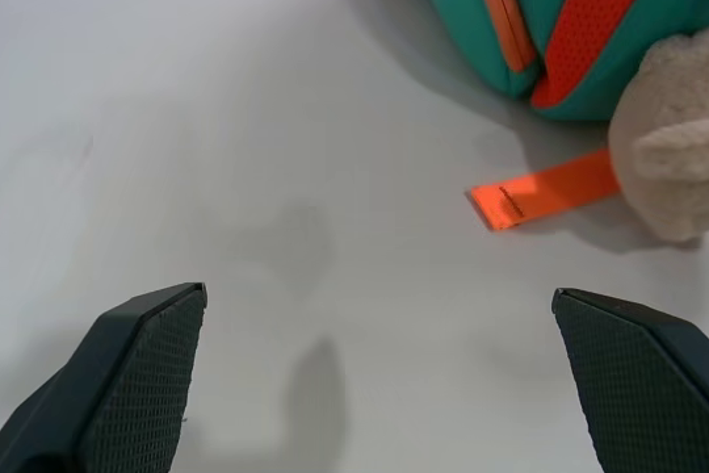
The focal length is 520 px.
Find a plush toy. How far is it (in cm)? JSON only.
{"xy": [695, 132], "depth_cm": 17.0}
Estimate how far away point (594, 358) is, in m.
0.090
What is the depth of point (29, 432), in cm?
5.9
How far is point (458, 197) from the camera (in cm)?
23.8
